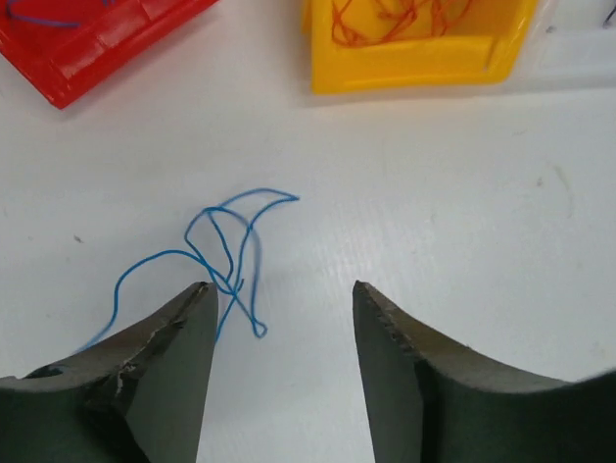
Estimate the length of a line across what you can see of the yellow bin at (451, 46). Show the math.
True span: about 12.1 cm
Opposite edges: (311, 46), (520, 46)
Span in pixels = 520 - 311 = 209 px
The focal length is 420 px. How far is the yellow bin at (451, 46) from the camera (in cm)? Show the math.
Distance from the camera = focal length * true span / span in pixels = 420 * 12.1 / 209 = 24.3 cm
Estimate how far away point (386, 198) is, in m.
0.279
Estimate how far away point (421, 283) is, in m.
0.276
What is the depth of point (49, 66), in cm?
23.1
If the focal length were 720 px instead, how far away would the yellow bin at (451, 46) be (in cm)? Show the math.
Distance from the camera = focal length * true span / span in pixels = 720 * 12.1 / 209 = 41.7 cm
